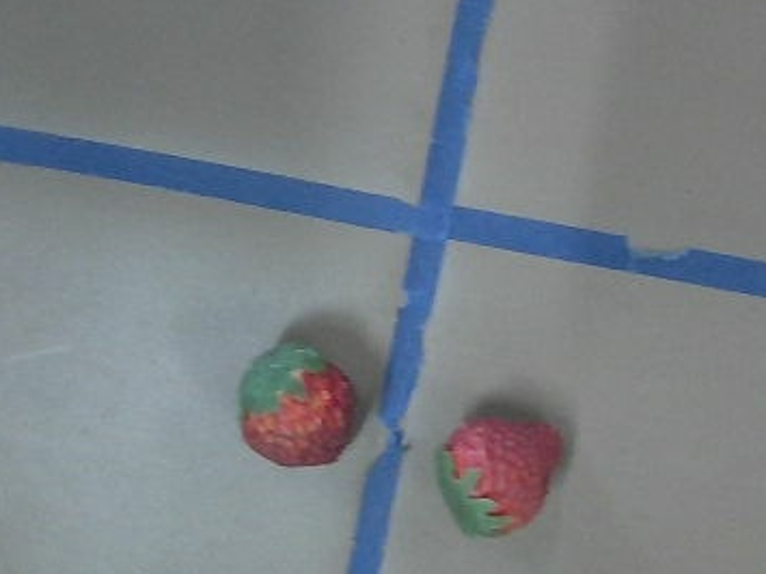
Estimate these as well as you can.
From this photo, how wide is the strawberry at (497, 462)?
2.9 centimetres

